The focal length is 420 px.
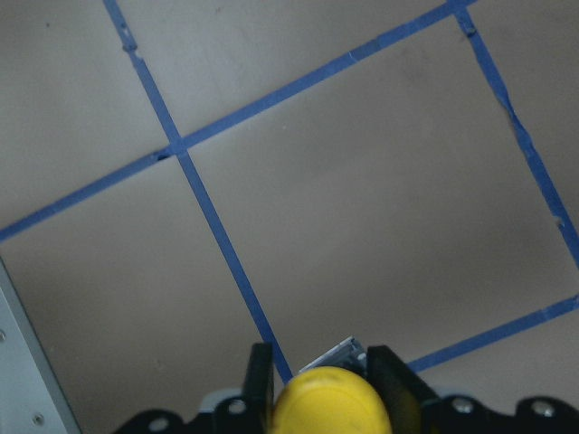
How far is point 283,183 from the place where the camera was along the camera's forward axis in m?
0.334

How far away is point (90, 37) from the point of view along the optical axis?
350 millimetres

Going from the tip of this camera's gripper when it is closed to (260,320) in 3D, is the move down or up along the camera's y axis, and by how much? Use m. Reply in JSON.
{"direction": "down", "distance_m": 0.026}

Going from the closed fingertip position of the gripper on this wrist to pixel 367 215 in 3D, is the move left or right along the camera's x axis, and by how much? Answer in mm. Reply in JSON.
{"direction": "right", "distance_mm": 47}

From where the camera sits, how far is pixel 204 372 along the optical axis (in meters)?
0.348

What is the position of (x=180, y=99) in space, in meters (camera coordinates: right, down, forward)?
(-0.090, -0.096, 0.342)

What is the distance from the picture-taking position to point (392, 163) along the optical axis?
32.2 centimetres

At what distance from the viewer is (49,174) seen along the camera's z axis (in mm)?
359

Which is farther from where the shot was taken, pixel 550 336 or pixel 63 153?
pixel 63 153

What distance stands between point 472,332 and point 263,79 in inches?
9.99

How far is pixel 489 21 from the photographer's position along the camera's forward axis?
1.014 feet

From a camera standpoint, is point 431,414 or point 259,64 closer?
point 431,414

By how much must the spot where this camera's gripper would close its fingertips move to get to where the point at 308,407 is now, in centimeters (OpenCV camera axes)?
(-0.6, 0.1, -3.1)

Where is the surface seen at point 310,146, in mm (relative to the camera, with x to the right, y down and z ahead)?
(15, -55, 330)

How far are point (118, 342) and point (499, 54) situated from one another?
379mm

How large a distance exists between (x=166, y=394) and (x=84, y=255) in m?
0.137

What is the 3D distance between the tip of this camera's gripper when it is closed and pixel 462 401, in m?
0.060

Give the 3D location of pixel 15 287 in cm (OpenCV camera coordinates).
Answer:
(-24.1, 6.1, 36.6)

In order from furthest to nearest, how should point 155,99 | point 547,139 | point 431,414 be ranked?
point 155,99, point 547,139, point 431,414

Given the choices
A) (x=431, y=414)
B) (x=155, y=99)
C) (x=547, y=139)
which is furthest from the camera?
(x=155, y=99)

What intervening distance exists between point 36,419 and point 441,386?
0.338 metres

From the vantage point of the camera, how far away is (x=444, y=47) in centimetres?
31.4

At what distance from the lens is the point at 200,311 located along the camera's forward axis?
347 millimetres

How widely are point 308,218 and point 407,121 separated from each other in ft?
0.347

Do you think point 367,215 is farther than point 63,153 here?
No

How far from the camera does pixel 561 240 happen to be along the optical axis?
309 millimetres

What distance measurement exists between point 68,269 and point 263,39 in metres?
0.252
